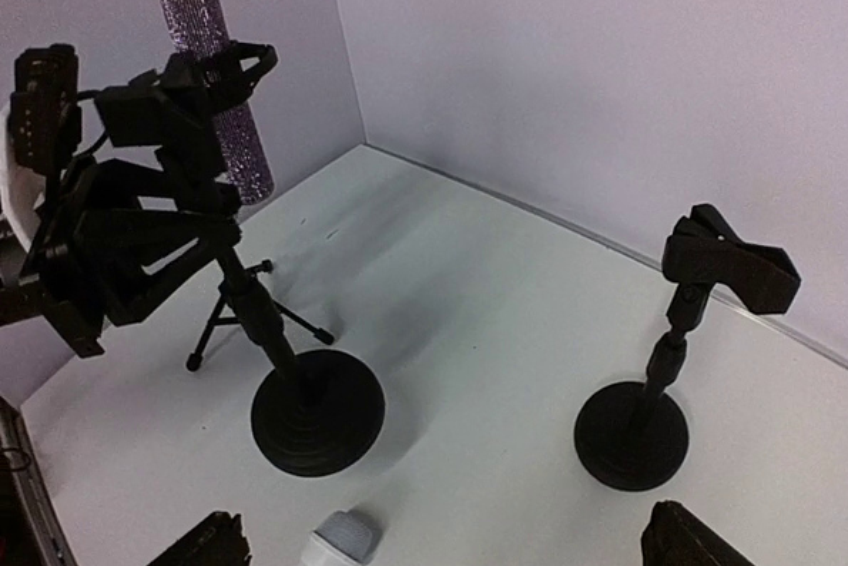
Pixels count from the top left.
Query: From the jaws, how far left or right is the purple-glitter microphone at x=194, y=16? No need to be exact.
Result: Around 17 cm to the left.
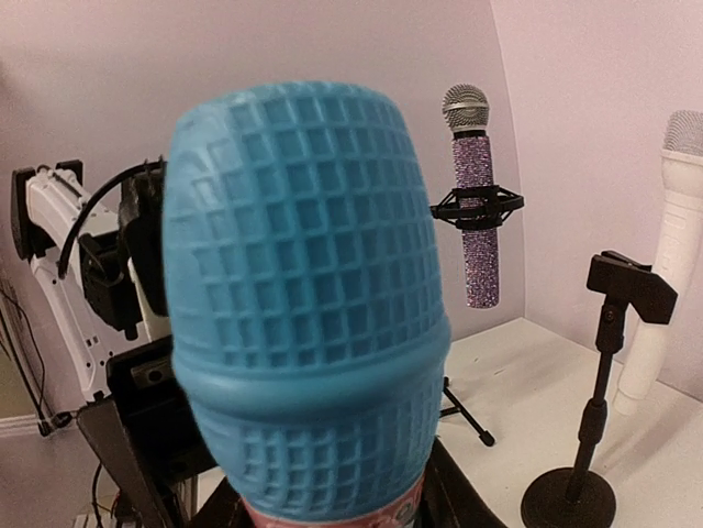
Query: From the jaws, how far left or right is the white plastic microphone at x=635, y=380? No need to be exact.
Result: Around 22 cm to the right.
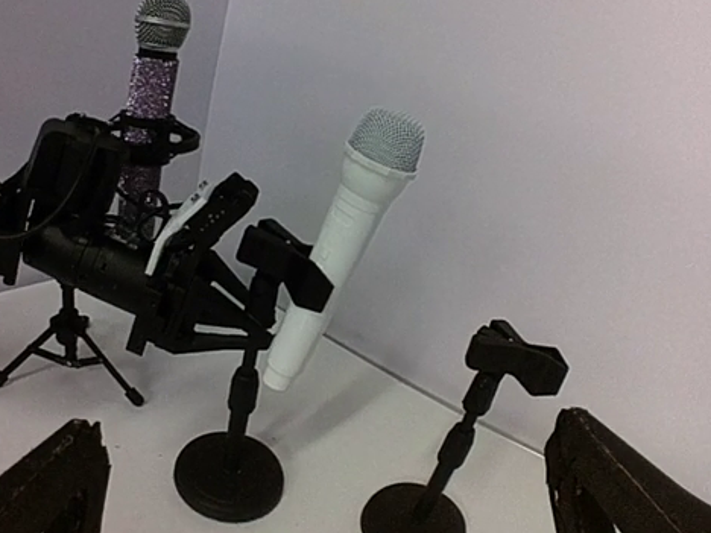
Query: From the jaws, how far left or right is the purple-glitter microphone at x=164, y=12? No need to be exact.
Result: Around 13 cm to the left.
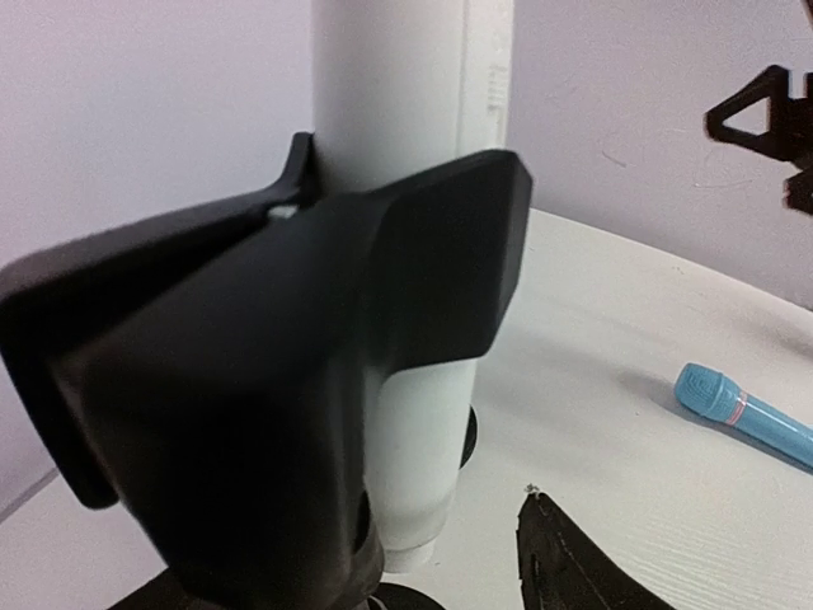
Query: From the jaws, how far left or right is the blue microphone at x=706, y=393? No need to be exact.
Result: Around 29 cm to the right.
